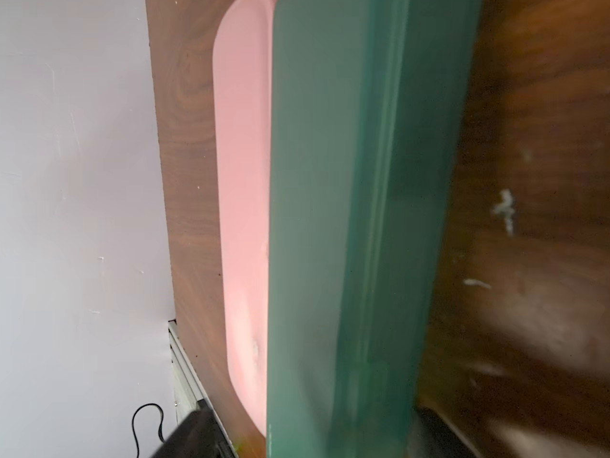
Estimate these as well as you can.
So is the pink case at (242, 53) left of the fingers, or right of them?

Left.

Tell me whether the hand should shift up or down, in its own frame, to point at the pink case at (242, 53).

Up.

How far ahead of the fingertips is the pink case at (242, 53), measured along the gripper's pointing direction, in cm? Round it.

Around 12 cm.

